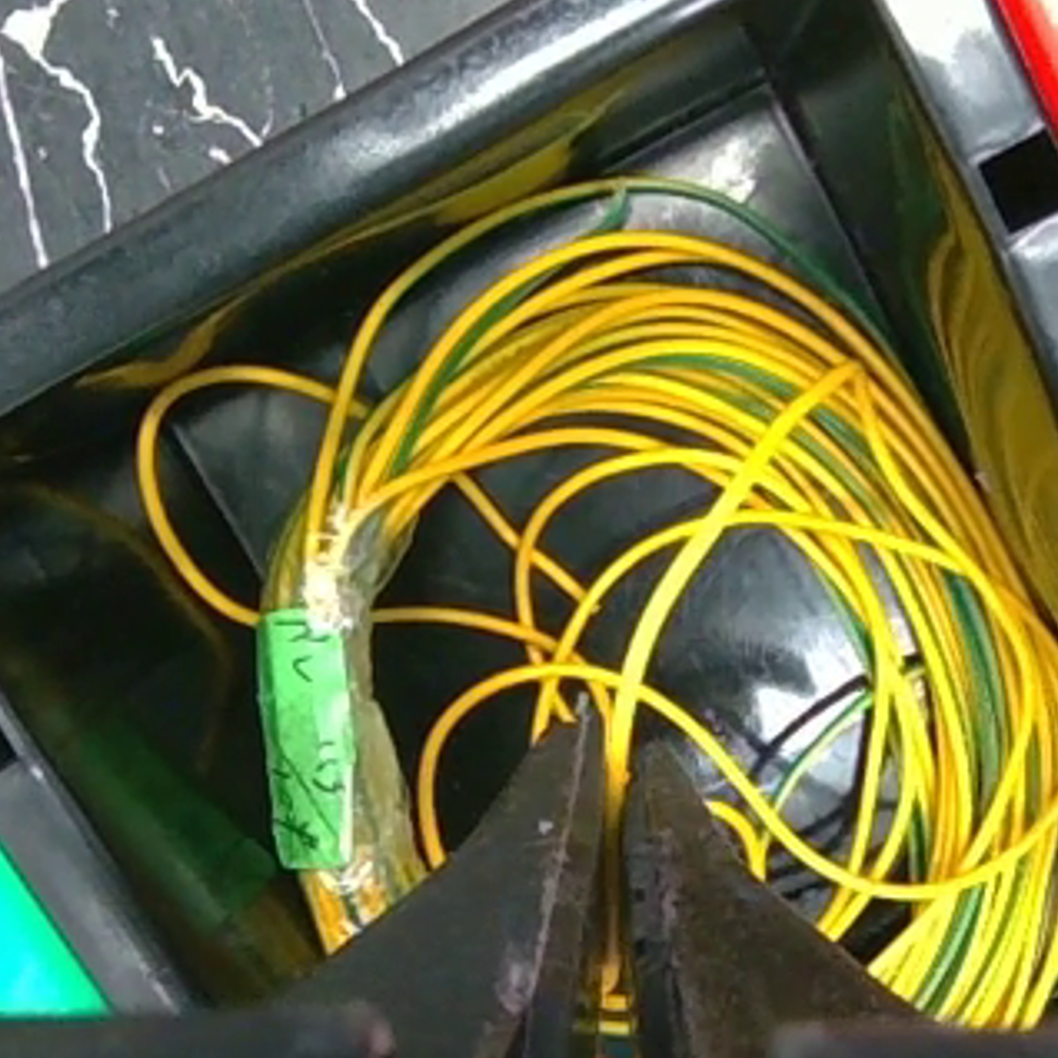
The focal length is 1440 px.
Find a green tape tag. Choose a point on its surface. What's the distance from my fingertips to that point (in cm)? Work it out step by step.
Where the fingertips would meet: pixel (609, 754), depth ≈ 14.9 cm
Green tape tag: pixel (301, 650), depth ≈ 16.5 cm
Ahead = object depth - fingertip depth = 16.5 - 14.9 = 1.6 cm
Right of the fingertips ≈ -3.6 cm
Down from the fingertips ≈ -1.0 cm
Total distance = √(ahead² + right² + down²) = √(1.6² + (-3.6)² + (-1.0)²) = 4.1 cm
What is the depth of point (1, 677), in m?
0.139
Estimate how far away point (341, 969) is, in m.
0.083
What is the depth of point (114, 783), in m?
0.149
